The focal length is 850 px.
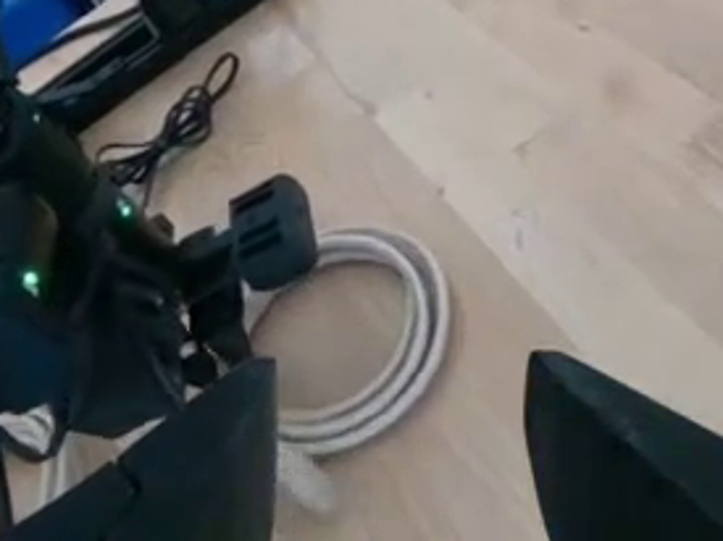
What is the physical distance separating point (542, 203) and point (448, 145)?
0.080m

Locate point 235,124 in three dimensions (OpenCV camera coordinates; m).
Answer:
(-0.093, -0.107, 0.619)

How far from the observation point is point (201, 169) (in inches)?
23.82

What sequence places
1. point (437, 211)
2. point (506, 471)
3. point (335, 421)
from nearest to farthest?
1. point (506, 471)
2. point (335, 421)
3. point (437, 211)

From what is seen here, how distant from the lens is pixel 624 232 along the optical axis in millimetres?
429

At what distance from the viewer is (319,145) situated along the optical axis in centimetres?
56.5

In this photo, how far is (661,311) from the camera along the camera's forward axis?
397mm

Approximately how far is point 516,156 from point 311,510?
0.739ft

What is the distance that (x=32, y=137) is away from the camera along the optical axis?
12.77 inches

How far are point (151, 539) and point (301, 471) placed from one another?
14.71 inches

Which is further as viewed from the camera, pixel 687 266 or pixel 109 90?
pixel 109 90

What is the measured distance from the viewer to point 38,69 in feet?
2.632

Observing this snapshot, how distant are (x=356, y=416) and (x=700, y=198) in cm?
20.0

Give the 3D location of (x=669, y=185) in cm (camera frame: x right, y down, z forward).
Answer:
(15.3, -4.3, 43.3)

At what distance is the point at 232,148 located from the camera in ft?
1.976

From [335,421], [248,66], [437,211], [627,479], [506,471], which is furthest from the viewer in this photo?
[248,66]

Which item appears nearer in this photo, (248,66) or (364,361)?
(364,361)

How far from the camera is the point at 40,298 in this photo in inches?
11.61

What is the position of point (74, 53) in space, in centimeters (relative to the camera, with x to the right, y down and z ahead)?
(-27.1, -20.5, 78.3)

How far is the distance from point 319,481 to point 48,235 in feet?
0.602

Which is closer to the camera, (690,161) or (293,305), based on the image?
(690,161)

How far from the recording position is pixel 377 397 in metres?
0.432

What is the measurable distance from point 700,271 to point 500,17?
24.3 cm
